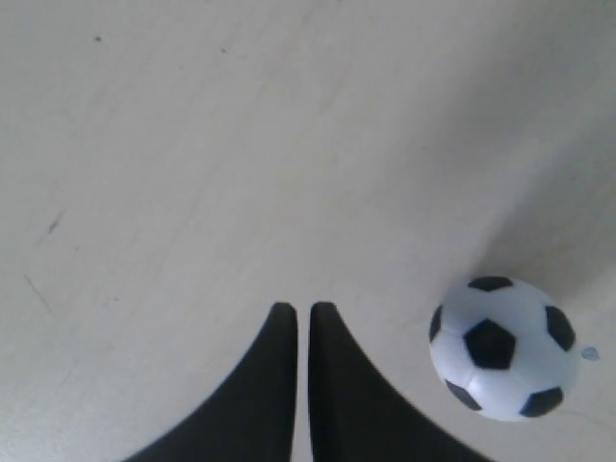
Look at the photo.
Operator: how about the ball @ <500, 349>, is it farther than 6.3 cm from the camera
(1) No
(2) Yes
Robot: (2)
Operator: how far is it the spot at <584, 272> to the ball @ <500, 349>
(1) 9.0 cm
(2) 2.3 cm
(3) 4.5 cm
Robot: (3)
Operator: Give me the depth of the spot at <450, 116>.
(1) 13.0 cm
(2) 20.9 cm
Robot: (1)
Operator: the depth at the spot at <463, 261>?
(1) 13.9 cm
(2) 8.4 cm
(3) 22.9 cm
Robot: (1)
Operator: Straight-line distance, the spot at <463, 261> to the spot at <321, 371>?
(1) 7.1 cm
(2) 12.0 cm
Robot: (1)
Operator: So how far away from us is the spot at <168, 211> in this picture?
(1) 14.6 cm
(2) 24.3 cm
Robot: (1)
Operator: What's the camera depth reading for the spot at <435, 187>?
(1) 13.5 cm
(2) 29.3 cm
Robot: (1)
